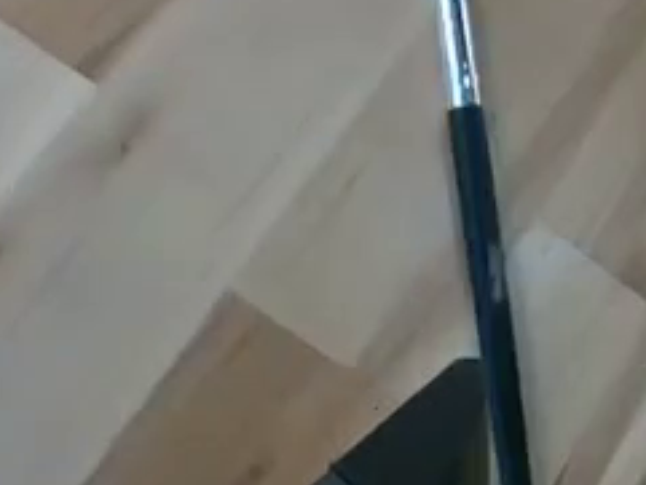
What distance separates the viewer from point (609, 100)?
19.2 cm

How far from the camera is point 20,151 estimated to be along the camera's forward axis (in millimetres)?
183

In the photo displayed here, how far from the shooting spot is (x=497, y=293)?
7.19 inches

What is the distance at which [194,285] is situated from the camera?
0.596 feet

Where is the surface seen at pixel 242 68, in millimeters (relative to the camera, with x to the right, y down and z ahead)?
(-16, -36, 188)

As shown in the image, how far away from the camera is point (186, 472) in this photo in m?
0.18

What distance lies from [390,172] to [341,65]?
25 millimetres

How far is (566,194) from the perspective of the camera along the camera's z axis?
188 mm

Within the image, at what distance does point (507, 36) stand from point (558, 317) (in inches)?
2.53

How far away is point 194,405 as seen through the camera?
0.18 meters

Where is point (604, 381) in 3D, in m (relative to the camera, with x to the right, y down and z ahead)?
(0.061, 0.031, 0.183)

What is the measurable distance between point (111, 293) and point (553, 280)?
3.55 inches

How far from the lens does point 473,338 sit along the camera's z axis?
0.600ft

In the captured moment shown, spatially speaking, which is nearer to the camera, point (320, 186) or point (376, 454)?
point (376, 454)

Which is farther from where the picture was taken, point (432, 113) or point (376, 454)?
point (432, 113)

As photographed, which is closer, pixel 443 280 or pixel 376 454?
pixel 376 454

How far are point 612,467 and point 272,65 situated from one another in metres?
0.11

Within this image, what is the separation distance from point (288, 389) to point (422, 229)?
43mm

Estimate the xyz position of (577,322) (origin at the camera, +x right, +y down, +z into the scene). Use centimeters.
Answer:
(5.6, 1.8, 18.4)

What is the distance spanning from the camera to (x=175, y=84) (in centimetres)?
18.7
